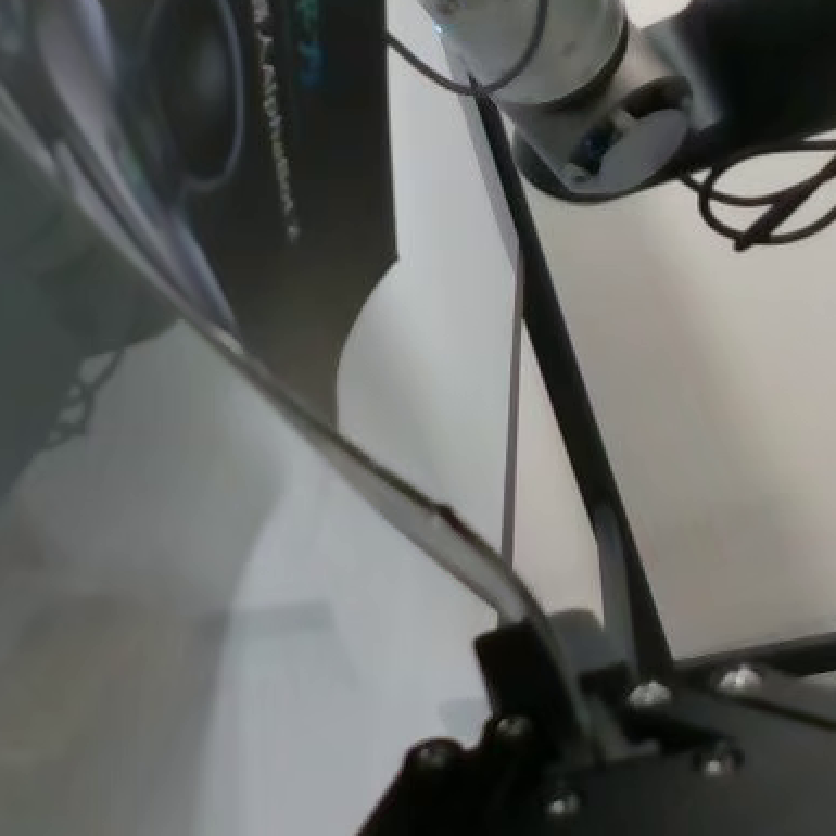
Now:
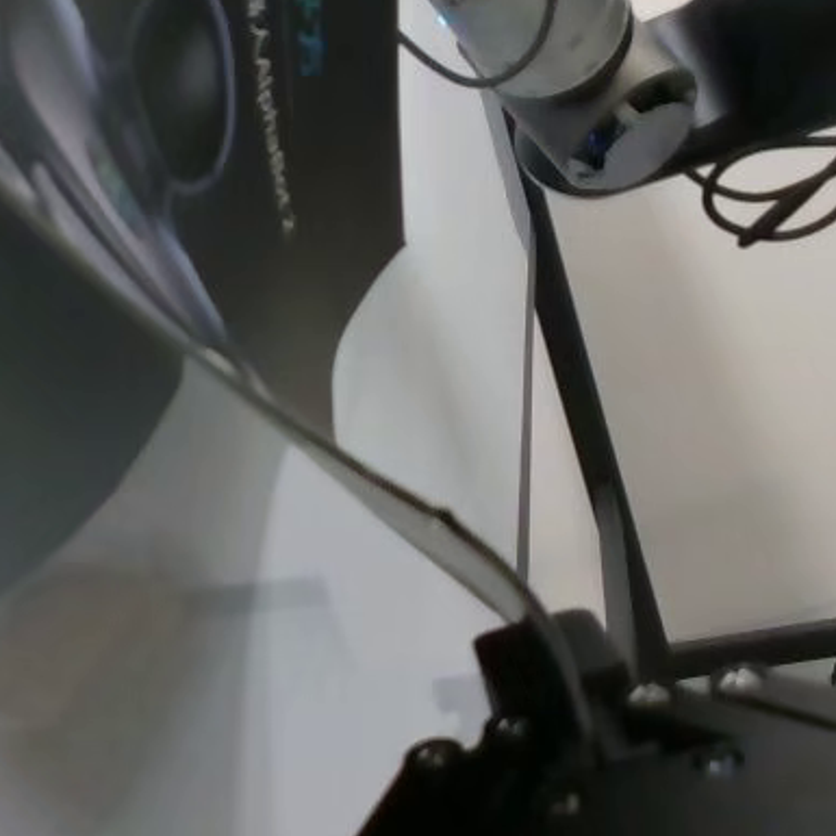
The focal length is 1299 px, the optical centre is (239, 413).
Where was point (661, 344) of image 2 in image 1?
[655, 360]
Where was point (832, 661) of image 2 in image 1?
out of view
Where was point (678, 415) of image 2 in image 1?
[675, 431]
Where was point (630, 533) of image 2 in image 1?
[630, 550]
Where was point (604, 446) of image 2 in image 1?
[601, 463]
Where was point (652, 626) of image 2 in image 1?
[654, 643]
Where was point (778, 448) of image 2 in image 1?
[776, 461]
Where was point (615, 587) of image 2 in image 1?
[614, 605]
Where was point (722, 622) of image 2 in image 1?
[726, 637]
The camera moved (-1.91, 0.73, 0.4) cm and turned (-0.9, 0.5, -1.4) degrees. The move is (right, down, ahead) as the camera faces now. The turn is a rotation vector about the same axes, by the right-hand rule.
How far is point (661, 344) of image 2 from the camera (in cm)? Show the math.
Match in image 1: (655, 360)
Lens distortion: small
With the camera's turn undone = (655, 360) rotated by (0.9, -0.5, 1.4) degrees = (644, 350)
Parallax in x = 644 - 661 = -17 px
Pixels from centre = 644 - 239 = 405 px
Depth = (focal length × move right - pixels from centre × move ahead) / parallax = (1299 × (-1.91) - 405 × 0.4) / (-17) = (-2481.09 - 162) / (-17) = -2643.09 / (-17) = 155.5 cm
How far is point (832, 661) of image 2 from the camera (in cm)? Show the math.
Match in image 1: out of view, so can't triangulate
Estimated depth ≈ 155.6 cm
